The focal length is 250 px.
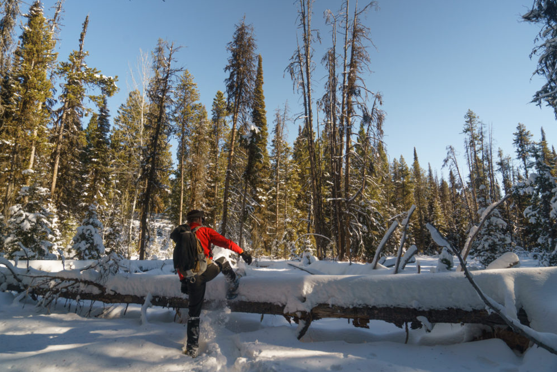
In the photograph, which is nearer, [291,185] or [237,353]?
[237,353]

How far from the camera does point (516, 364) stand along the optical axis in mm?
2613

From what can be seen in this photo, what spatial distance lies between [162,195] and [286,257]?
9.95 metres

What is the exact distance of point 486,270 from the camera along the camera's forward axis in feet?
10.8

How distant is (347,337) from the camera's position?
3.57m

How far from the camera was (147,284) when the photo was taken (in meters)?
4.24

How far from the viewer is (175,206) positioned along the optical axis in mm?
25634

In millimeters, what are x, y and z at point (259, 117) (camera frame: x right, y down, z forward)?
(-1361, -4949, 17990)

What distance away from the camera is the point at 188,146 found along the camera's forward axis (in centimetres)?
2202

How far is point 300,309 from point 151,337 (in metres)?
2.15

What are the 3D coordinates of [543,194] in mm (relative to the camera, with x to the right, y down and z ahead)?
(15060, 481, 14256)

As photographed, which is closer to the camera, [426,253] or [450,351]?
[450,351]

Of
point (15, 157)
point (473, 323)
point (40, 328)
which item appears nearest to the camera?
point (473, 323)

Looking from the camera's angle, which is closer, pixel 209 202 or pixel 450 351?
pixel 450 351

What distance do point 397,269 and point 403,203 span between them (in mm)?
40175

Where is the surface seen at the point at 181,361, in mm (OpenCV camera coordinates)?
(-1139, 2053, 2916)

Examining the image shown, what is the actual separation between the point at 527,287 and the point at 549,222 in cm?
1642

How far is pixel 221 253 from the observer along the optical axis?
5.21 meters

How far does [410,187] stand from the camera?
41.2m

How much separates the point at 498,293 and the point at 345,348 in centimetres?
192

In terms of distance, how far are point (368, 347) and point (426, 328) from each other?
1017 millimetres

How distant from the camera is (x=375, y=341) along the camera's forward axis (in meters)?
3.41

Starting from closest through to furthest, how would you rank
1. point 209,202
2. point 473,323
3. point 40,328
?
point 473,323, point 40,328, point 209,202
